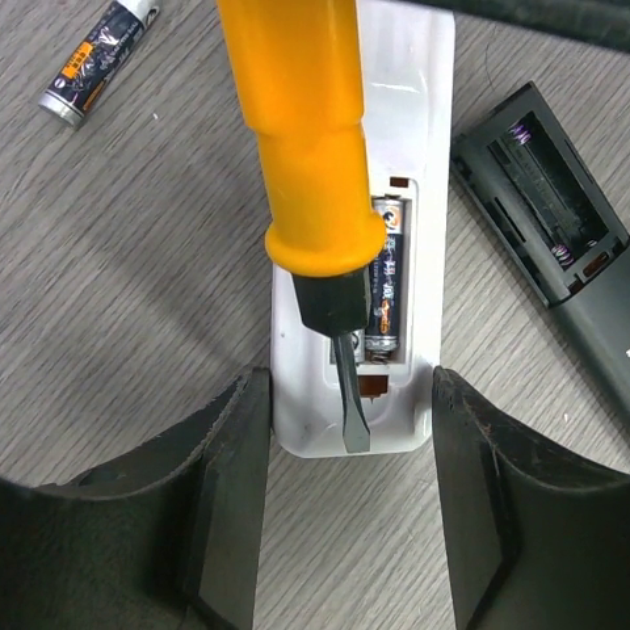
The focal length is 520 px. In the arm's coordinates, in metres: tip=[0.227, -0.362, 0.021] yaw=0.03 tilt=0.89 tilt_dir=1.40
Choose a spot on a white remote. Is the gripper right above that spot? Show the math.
White remote: pixel (406, 92)
Spot straight below the gripper: (353, 380)
Gap right in the picture ≈ 0.012 m
Gap up in the picture ≈ 0.079 m
Picture right, in the arm's axes = (cos(yaw), sin(yaw)) = (cos(0.03), sin(0.03)) = (1.000, 0.030)
Picture up, in the arm's axes = (-sin(yaw), cos(yaw)) = (-0.030, 1.000)
Move = gap right × picture right + gap up × picture up = 0.012 × (1.000, 0.030) + 0.079 × (-0.030, 1.000) = (0.010, 0.079) m
Goal = tip + move = (0.227, -0.362) + (0.010, 0.079) = (0.237, -0.283) m
Distance to move = √(0.010² + 0.079²) = 0.080 m
Lined up (within 0.02 m)? 0.080 ≥ 0.02, so no
